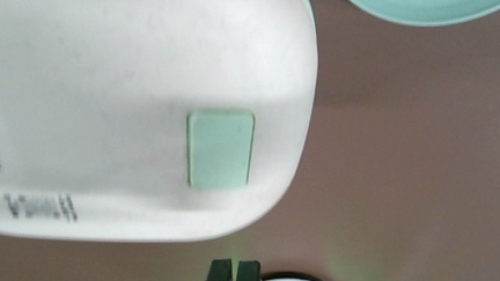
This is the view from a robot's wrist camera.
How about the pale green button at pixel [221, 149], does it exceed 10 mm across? Yep
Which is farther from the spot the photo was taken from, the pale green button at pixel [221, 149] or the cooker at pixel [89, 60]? The pale green button
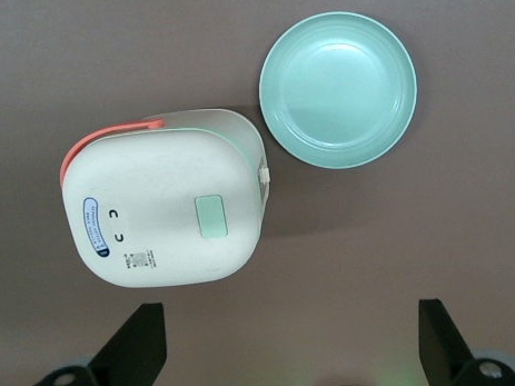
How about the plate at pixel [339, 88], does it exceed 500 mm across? Nope
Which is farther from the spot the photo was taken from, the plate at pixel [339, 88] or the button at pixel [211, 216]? The plate
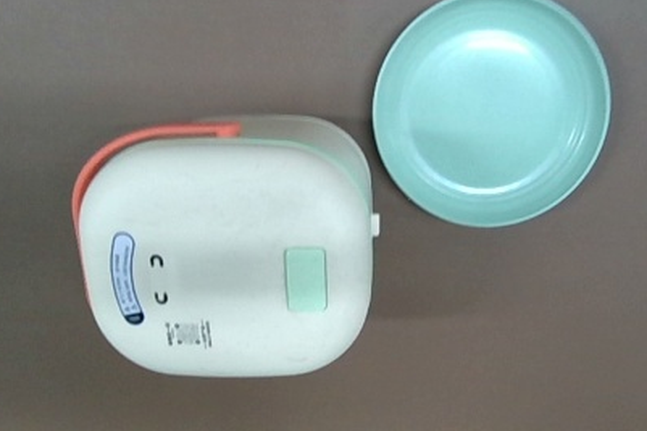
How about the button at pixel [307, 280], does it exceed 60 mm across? Nope
